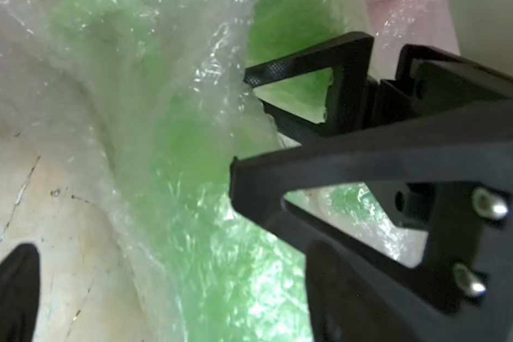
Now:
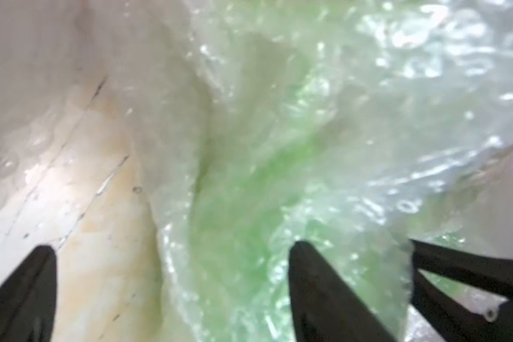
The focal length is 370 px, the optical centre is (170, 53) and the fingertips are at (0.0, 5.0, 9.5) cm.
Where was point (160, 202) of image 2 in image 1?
[90, 190]
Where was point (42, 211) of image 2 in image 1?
out of view
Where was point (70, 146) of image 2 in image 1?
out of view
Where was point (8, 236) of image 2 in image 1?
out of view
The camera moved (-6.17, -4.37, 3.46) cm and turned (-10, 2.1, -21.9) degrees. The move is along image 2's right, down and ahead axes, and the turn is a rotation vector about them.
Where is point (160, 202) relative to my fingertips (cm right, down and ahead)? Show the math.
Same point in image 1: (90, 190)
Lens distortion: small
Corrected for the turn = (90, 190) rotated by (10, -2.1, 21.9) degrees = (47, 83)
Parallax in y = 83 - 202 = -119 px
Pixels from centre = 83 - 53 = 30 px
Depth = (focal length * move down - pixels from centre * move ahead) / parallax = (370 * (-4.37) - 30 * 3.46) / (-119) = (-1616.9 - 103.8) / (-119) = -1720.7 / (-119) = 14.5 cm
Right of the camera ≈ -0.4 cm
Down from the camera ≈ 5.5 cm
Offset = (right, down, depth) - fingertips = (-0.4, 5.5, 14.5) - (0.0, 5.0, 9.5) = (-0.4, 0.5, 5.0) cm
Would closing now pinch that exact spot? no
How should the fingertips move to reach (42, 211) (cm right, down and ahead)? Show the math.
Same point in image 1: out of view, so can't triangulate
Estimated depth ≈ 12.0 cm
Right of the camera ≈ -4.2 cm
Down from the camera ≈ 4.8 cm
Offset = (right, down, depth) - fingertips = (-4.2, 4.8, 12.0) - (0.0, 5.0, 9.5) = (-4.2, -0.2, 2.5) cm
Would closing now pinch that exact spot? no
